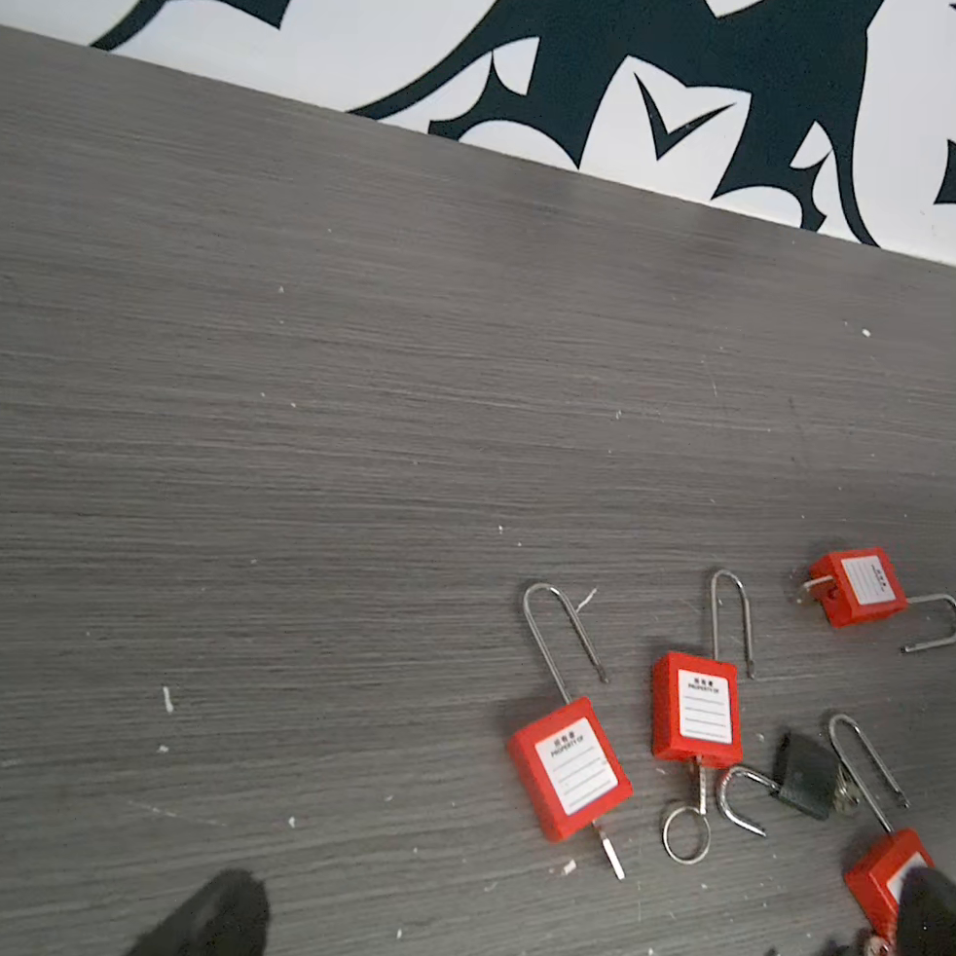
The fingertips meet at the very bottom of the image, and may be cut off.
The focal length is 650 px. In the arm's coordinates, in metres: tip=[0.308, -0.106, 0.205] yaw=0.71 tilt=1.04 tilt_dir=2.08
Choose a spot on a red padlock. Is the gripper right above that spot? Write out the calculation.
Red padlock: at (562, 752)
Spot straight below the gripper: (406, 946)
Error right in the image: about 0.057 m
Error up in the image: about 0.067 m
Image right, in the arm's axes = (cos(yaw), sin(yaw)) = (cos(0.71), sin(0.71)) = (0.758, 0.652)
Image up, in the arm's axes = (-sin(yaw), cos(yaw)) = (-0.652, 0.758)
Move = error right * image right + error up * image up = 0.057 * (0.758, 0.652) + 0.067 * (-0.652, 0.758) = (0.000, 0.088) m
Goal = tip + move = (0.308, -0.106) + (0.000, 0.088) = (0.308, -0.018) m
Length of the move = sqrt(0.000^2 + 0.088^2) = 0.088 m
Lined up (within 0.02 m)? 0.088 >= 0.02, so no
